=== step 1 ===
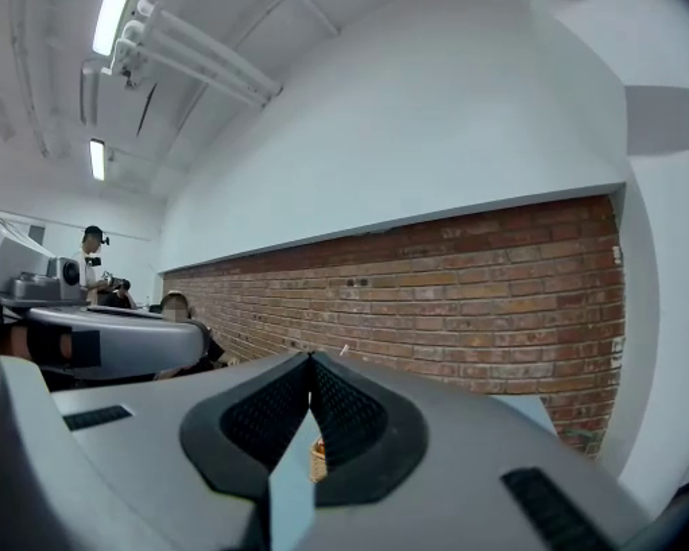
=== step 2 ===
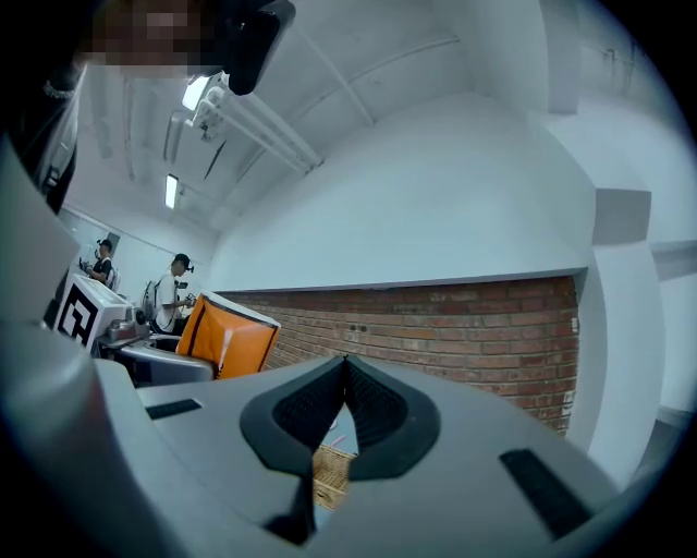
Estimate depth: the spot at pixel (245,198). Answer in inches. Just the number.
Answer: 101.8
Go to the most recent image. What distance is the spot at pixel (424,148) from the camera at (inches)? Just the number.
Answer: 33.5
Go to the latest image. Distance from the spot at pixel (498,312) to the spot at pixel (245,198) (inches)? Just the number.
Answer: 143.2
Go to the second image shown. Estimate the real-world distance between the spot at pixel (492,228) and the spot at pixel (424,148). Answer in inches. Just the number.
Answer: 27.9
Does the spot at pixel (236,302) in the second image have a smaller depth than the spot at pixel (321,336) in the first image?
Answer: No
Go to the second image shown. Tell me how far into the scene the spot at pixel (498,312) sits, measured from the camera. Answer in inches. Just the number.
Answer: 21.6
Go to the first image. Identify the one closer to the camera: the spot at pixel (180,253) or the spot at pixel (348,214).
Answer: spot at pixel (348,214)
